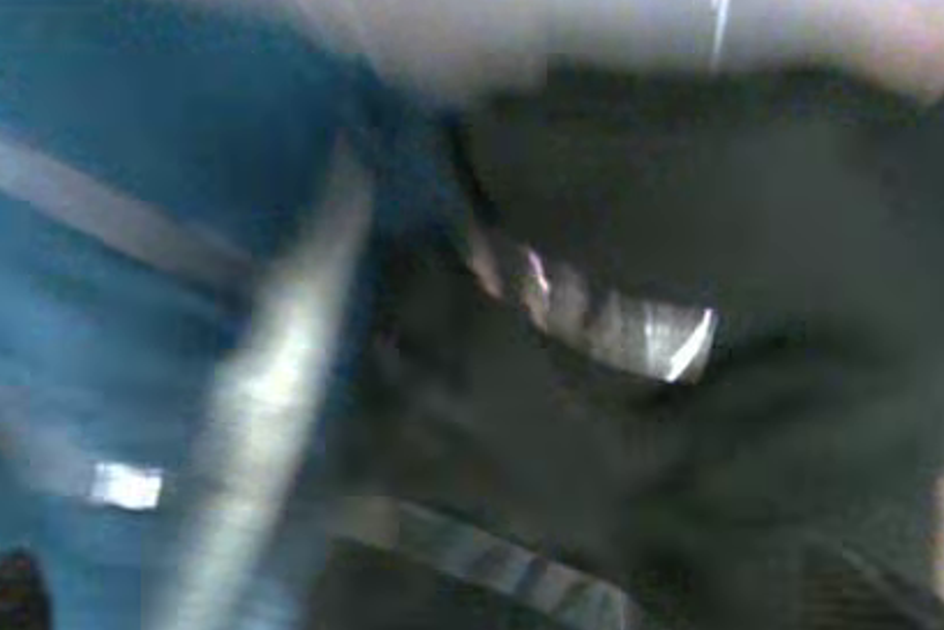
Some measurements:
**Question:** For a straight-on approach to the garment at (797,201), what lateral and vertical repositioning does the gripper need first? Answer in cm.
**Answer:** 9.2 cm right and 2.4 cm up

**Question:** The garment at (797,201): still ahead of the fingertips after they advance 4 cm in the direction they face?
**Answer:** Yep

